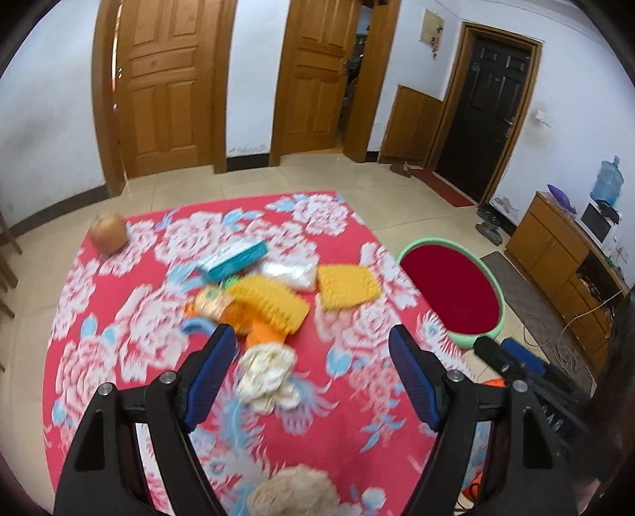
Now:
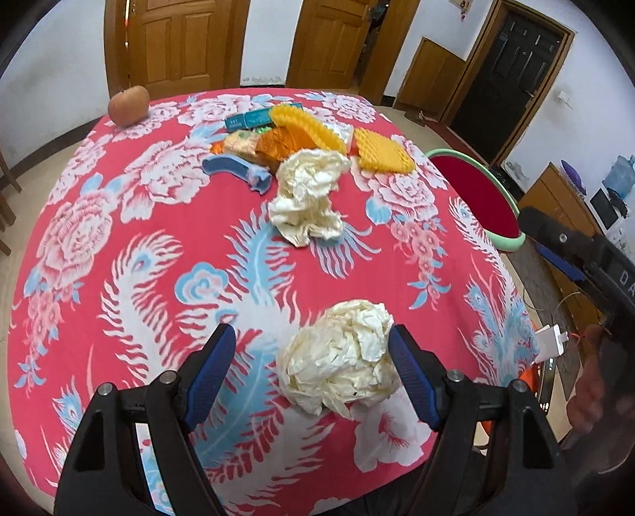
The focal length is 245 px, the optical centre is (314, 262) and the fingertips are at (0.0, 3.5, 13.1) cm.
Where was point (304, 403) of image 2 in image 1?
out of view
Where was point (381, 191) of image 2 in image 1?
[343, 335]
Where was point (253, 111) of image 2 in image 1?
[219, 258]
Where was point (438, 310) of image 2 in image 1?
[389, 445]
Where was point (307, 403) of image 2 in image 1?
out of view
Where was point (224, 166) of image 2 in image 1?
[199, 329]
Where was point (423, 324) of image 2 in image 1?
[372, 462]
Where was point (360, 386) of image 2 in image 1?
out of view
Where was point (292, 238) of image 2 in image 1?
[259, 407]
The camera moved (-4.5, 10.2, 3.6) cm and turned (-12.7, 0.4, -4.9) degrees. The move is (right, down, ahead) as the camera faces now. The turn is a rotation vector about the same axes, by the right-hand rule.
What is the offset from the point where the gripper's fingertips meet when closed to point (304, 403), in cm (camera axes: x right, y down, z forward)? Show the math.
Match in image 1: out of view, so can't triangulate
Estimated depth ≈ 11.4 cm
Right of the camera ≈ -0.5 cm
Down from the camera ≈ 7.4 cm
From the fingertips = (right, down, depth) - fingertips = (-0.5, 7.4, 11.4) - (0.0, 3.5, 13.1) = (-0.5, 3.9, -1.7) cm
Would closing now pinch that exact spot? no
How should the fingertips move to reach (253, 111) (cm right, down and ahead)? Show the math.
Match in image 1: (219, 258)
Lens distortion: too large to triangulate
Estimated depth ≈ 22.9 cm
Right of the camera ≈ -6.8 cm
Down from the camera ≈ -16.9 cm
From the fingertips = (right, down, depth) - fingertips = (-6.8, -16.9, 22.9) - (0.0, 3.5, 13.1) = (-6.8, -20.4, 9.8) cm
Would closing now pinch that exact spot? no
